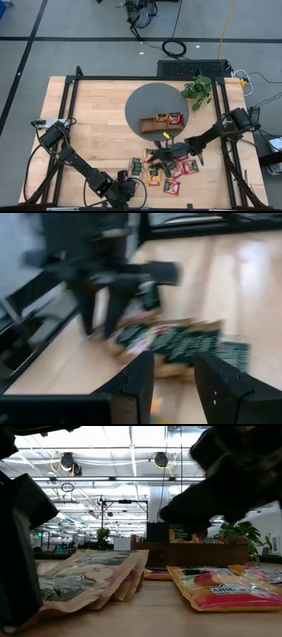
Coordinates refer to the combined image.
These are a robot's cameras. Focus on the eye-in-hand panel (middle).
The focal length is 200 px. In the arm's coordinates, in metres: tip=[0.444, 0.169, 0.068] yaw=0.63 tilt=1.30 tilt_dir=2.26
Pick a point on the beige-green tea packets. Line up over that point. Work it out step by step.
Beige-green tea packets: pixel (178, 342)
Where the gripper would land: (188, 417)
Gap right in the image ≈ 0.001 m
Gap up in the image ≈ 0.066 m
Image right, in the arm's axes = (cos(yaw), sin(yaw)) = (cos(0.63), sin(0.63)) = (0.808, 0.589)
Image up, in the arm's axes = (-sin(yaw), cos(yaw)) = (-0.589, 0.808)
Move = gap right × image right + gap up × image up = 0.001 × (0.808, 0.589) + 0.066 × (-0.589, 0.808) = (-0.038, 0.054) m
New position = tip + move = (0.444, 0.169) + (-0.038, 0.054) = (0.406, 0.223) m
Distance to move = √((-0.038)² + 0.054²) = 0.066 m
Lined up already (within 0.02 m)? 0.066 ≥ 0.02, so no
